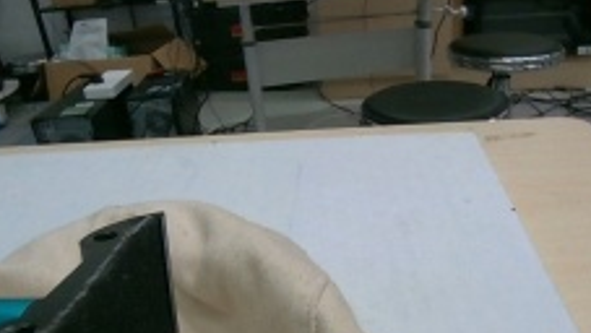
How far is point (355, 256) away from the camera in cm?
27.6

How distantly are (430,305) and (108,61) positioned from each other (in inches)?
100.26

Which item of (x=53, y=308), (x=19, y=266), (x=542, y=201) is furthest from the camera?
(x=542, y=201)

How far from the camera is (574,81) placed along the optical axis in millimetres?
2587

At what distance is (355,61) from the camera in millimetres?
1931

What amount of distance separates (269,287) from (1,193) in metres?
0.297

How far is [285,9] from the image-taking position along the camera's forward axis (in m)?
2.559

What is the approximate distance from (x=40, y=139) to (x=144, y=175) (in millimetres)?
1353

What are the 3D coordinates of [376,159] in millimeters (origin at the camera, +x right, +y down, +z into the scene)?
(56, -4, 388)

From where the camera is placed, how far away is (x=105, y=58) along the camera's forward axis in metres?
2.618

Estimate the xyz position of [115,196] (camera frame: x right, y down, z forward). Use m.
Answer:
(-0.113, 0.020, 0.371)

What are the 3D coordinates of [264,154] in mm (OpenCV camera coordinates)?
(-22, -8, 416)

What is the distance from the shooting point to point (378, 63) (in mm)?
1944

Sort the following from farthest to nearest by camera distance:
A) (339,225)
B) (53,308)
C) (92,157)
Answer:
(92,157) → (339,225) → (53,308)

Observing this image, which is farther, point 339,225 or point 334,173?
point 334,173

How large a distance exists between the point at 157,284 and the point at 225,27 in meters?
2.755

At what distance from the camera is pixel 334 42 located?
1.899 meters

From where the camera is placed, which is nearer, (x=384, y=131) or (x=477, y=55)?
(x=384, y=131)

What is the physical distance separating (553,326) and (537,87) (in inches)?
104.91

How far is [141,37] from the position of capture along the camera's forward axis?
286.3 cm

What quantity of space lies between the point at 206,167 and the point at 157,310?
1.008 feet

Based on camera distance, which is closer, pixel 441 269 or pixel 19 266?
pixel 19 266

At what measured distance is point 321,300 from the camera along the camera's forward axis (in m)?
0.150
